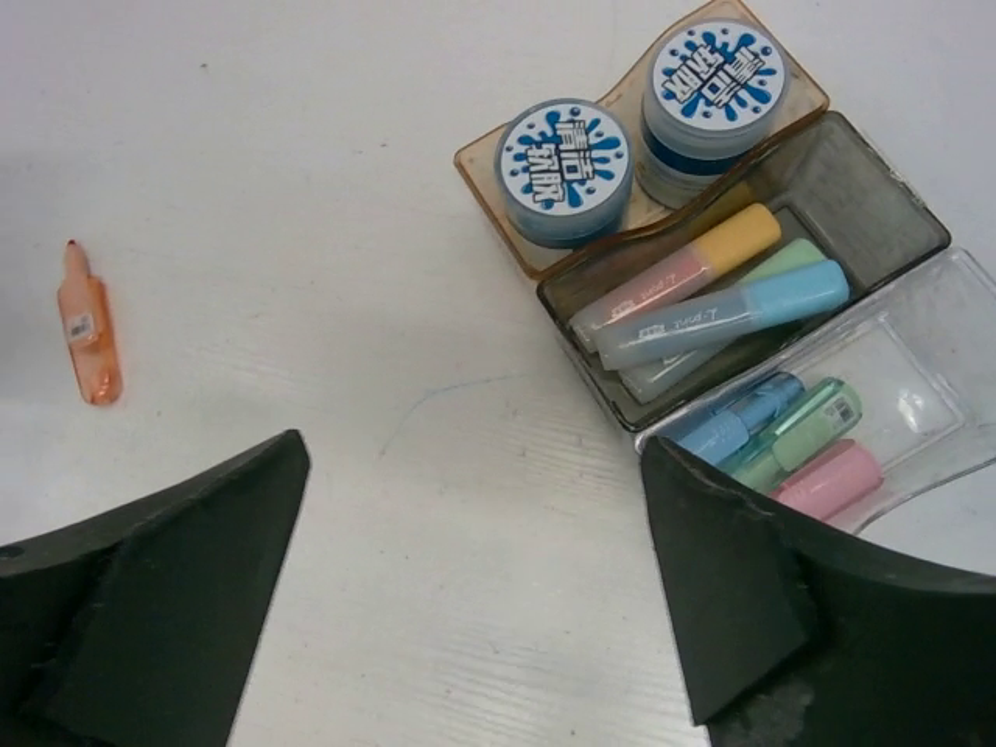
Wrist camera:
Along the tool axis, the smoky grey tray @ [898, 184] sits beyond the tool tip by 0.15 metres.
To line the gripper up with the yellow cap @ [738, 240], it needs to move 0.13 metres right.
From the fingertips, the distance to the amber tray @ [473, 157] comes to 0.19 metres.
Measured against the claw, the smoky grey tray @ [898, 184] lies right.
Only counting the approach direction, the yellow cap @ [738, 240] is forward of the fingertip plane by 0.17 metres.
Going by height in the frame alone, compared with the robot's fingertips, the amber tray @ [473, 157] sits higher.
